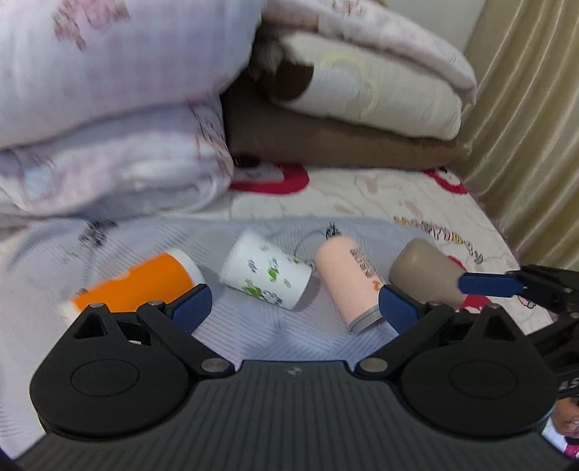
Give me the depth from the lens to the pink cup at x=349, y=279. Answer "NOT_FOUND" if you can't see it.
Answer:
11.3 in
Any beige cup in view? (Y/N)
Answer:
Y
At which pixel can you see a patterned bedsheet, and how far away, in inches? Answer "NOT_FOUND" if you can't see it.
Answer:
x=398, y=195, 22.1 in
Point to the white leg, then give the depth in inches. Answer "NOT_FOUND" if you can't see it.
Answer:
NOT_FOUND
